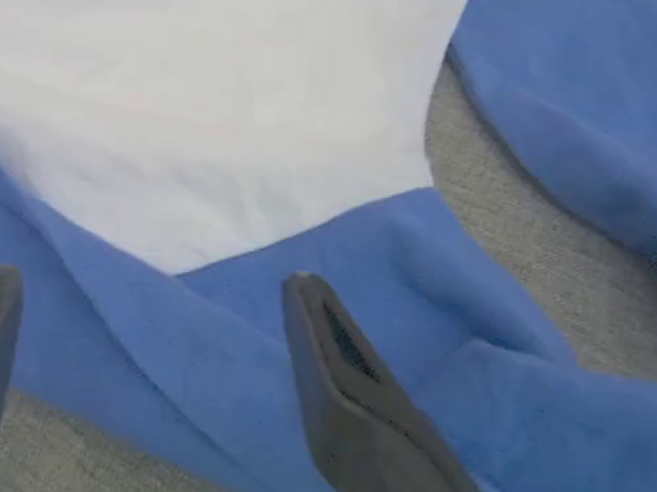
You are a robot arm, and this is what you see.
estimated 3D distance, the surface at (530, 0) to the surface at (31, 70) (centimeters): 16
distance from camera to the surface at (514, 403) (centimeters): 16
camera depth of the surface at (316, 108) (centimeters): 20
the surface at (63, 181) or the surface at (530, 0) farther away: surface at (530, 0)
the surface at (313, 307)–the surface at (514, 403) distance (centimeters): 7
